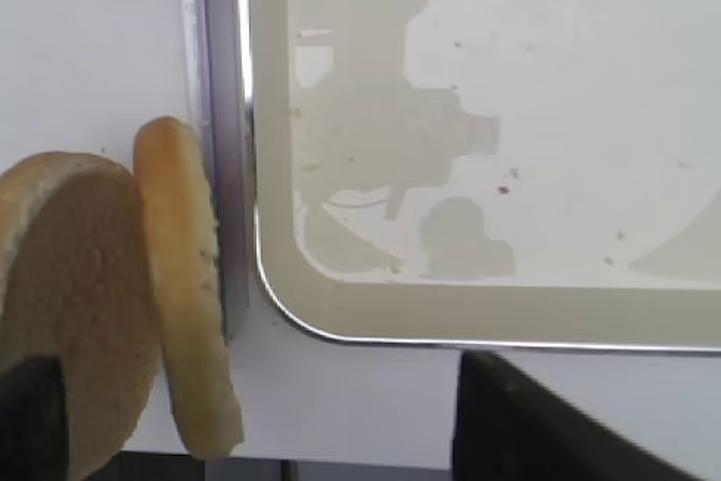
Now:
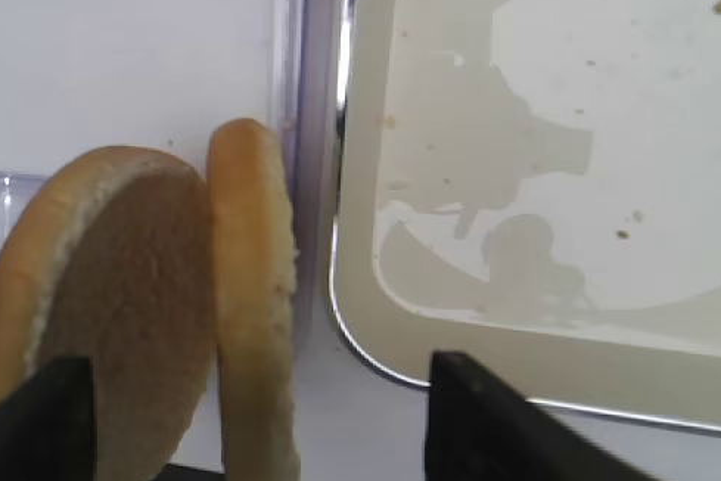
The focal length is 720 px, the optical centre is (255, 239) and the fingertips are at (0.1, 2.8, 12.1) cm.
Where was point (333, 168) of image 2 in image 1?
[249, 156]
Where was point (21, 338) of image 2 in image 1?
out of view
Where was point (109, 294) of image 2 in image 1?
[59, 282]
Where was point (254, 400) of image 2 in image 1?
[191, 354]
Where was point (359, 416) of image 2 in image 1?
[302, 382]
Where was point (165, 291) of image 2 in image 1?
[111, 280]
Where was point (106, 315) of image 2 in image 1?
[58, 301]
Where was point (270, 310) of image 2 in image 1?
[197, 272]
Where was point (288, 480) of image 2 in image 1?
[230, 424]
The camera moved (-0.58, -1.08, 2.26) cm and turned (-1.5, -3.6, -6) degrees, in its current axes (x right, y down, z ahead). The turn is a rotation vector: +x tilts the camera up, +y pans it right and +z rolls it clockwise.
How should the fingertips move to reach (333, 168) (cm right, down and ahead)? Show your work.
In image 1: (249, 156)
Lens distortion: small
With the camera's turn undone = (249, 156) rotated by (1.5, 3.6, 6) degrees = (304, 139)
Parallax in x = 304 - 333 = -29 px
Pixels from centre = 304 - 255 = 49 px
Depth = (focal length * move right - pixels from centre * move ahead) / parallax = (720 * (-0.58) - 49 * 2.26) / (-29) = (-417.6 - 110.74) / (-29) = -528.34 / (-29) = 18.2 cm
Right of the camera = (x - centre x) * depth / focal length = (333 - 255) * 18.2 / 720 = 2.0 cm
Down from the camera = (y - centre y) * depth / focal length = (168 - 239) * 18.2 / 720 = -1.8 cm
From the fingertips = (right, down, depth) - fingertips = (2.0, -1.8, 18.2) - (0.1, 2.8, 12.1) = (1.9, -4.6, 6.1) cm
If I closed now, would that point be between the fingertips? no
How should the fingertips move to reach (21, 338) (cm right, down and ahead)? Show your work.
In image 1: out of view, so can't triangulate
Estimated depth ≈ 13.7 cm
Right of the camera = (x - centre x) * depth / focal length = (21 - 255) * 13.7 / 720 = -4.5 cm
Down from the camera = (y - centre y) * depth / focal length = (338 - 239) * 13.7 / 720 = 1.9 cm
From the fingertips = (right, down, depth) - fingertips = (-4.5, 1.9, 13.7) - (0.1, 2.8, 12.1) = (-4.6, -0.9, 1.6) cm
If I closed now, would that point be between the fingertips? no
